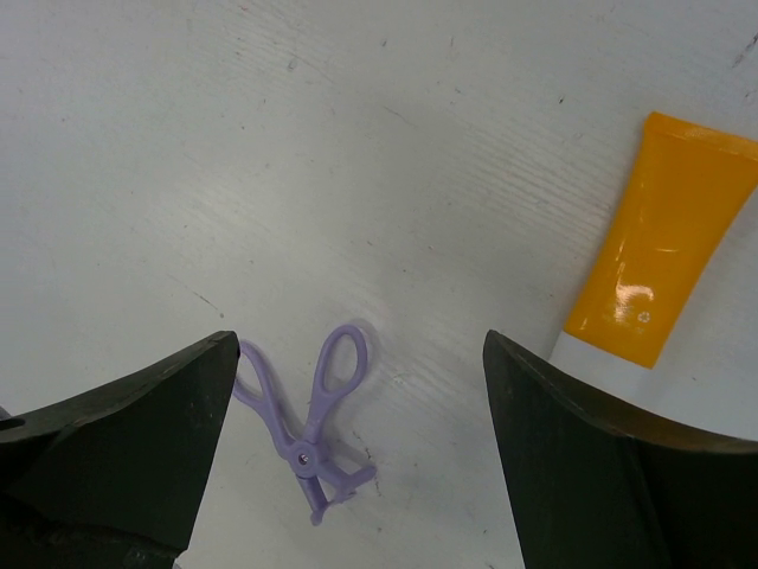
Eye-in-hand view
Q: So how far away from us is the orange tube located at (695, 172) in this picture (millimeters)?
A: 167 mm
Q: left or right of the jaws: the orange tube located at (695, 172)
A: right
